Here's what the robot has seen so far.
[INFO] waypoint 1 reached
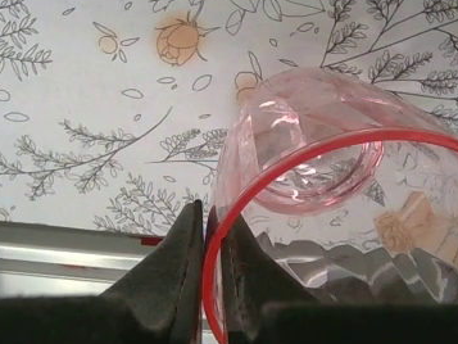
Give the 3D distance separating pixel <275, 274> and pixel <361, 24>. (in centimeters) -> approximately 13.9 centimetres
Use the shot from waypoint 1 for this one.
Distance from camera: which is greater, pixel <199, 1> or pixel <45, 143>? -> pixel <45, 143>
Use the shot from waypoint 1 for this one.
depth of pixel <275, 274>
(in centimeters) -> approximately 9.3 centimetres
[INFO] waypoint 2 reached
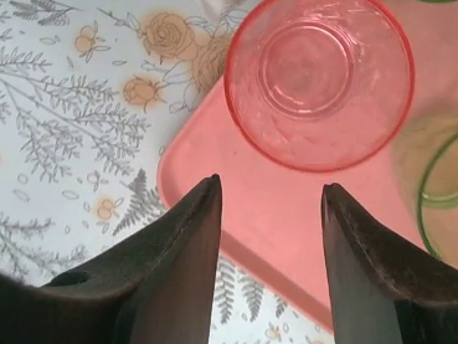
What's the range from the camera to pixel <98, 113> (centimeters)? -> approximately 31.6 centimetres
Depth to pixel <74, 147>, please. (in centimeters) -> approximately 32.3 centimetres
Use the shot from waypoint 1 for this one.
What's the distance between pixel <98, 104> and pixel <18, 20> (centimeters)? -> approximately 4.7 centimetres
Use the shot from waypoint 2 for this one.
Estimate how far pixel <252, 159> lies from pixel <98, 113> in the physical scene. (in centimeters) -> approximately 10.2 centimetres
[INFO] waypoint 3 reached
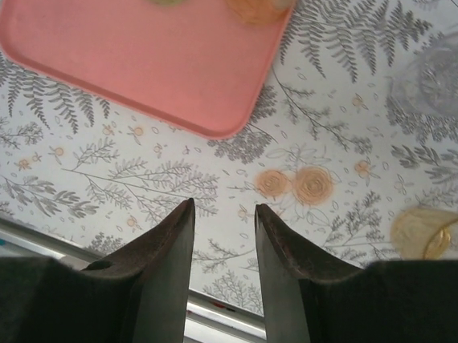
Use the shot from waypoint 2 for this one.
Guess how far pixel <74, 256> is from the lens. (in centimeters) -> approximately 34.3 centimetres
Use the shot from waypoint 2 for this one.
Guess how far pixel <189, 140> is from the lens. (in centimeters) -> approximately 31.2 centimetres
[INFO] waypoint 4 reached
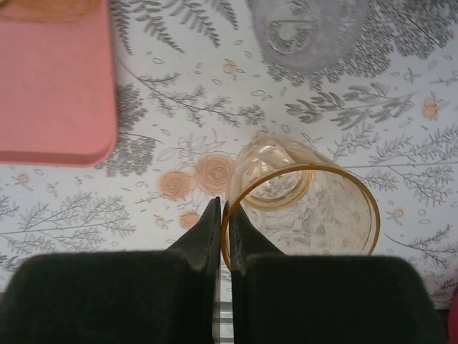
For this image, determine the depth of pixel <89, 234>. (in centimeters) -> approximately 28.6 centimetres
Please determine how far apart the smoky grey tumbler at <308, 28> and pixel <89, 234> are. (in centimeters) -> approximately 27.9 centimetres
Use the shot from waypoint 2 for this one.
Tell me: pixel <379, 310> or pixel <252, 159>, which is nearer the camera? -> pixel <379, 310>
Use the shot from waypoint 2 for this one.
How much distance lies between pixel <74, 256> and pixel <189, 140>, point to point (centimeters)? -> approximately 11.3 centimetres
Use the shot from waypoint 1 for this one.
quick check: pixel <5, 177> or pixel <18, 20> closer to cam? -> pixel <18, 20>
